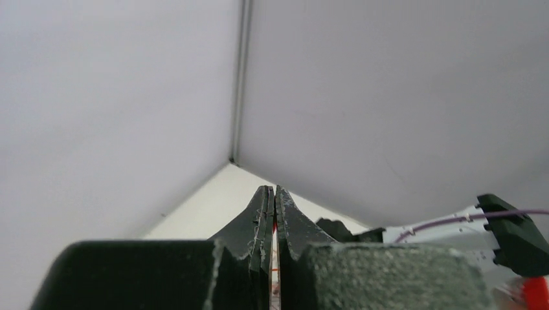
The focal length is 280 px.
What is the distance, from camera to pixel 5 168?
434mm

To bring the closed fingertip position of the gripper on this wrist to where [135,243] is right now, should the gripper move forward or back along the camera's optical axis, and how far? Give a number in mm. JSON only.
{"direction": "back", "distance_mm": 116}

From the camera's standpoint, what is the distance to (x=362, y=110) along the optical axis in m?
0.80

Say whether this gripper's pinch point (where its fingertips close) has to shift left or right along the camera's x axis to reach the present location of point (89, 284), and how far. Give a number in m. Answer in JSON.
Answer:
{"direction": "left", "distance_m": 0.019}

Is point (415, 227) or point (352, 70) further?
point (352, 70)

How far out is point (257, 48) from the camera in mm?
855

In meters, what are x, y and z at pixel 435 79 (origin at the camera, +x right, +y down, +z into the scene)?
(0.385, -0.190, 0.683)

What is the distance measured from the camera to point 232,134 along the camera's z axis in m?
1.06

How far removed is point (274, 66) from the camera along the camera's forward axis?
85.9cm

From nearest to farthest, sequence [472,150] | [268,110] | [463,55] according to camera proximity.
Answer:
1. [463,55]
2. [472,150]
3. [268,110]

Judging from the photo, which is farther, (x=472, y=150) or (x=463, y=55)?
(x=472, y=150)

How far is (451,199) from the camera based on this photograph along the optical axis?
2.664 feet

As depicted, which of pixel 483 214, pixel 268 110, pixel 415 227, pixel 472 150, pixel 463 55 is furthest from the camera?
pixel 268 110

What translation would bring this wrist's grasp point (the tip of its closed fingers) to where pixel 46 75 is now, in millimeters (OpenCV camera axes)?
(-359, -146, 282)

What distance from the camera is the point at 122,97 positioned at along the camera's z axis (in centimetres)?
56.9

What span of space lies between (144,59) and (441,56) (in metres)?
0.67

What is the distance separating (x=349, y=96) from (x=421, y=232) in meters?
0.43

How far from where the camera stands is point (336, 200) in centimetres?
100.6

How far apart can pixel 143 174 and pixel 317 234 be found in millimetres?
729

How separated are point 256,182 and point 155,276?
3.329 ft

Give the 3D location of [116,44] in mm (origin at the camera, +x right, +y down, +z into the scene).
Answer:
(-298, -207, 511)

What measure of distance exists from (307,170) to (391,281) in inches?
38.22

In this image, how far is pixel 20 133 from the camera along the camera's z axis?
1.415 ft

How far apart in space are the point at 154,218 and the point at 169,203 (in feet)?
0.20

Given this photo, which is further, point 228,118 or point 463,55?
point 228,118

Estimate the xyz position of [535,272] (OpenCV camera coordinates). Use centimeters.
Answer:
(39.5, 17.7, 42.6)

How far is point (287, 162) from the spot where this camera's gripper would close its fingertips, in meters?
0.87
